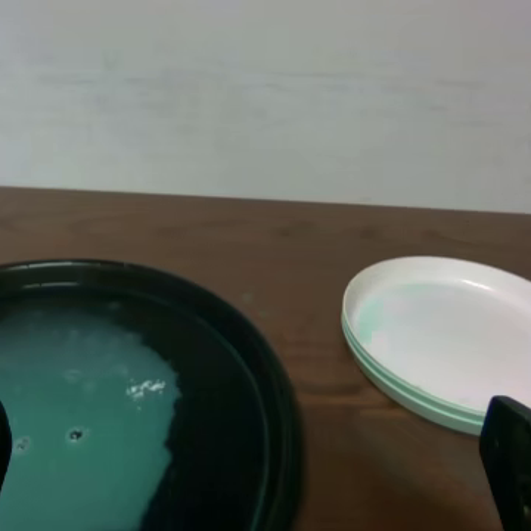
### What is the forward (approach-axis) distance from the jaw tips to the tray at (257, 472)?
12.6 cm

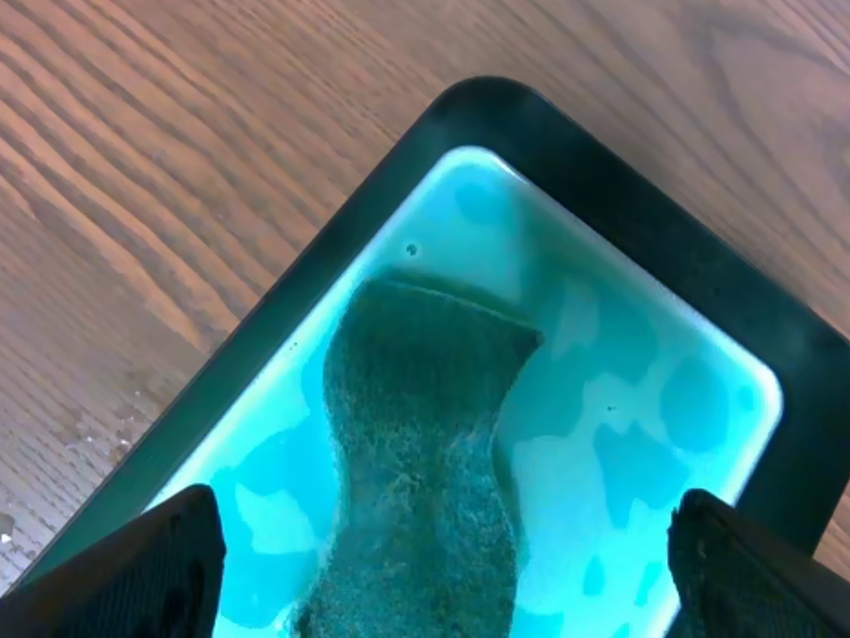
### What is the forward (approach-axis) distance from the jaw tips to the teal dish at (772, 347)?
12.4 cm

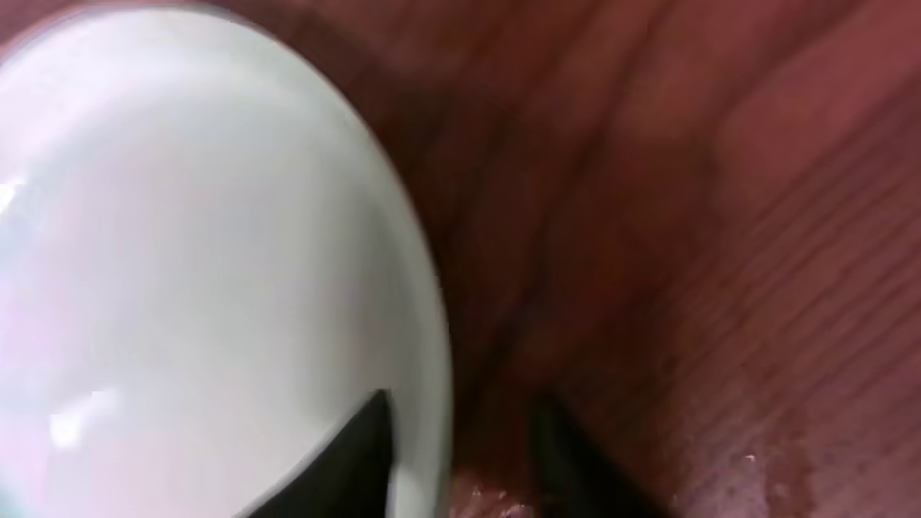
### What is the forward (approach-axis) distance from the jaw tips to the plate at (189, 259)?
5.4 cm

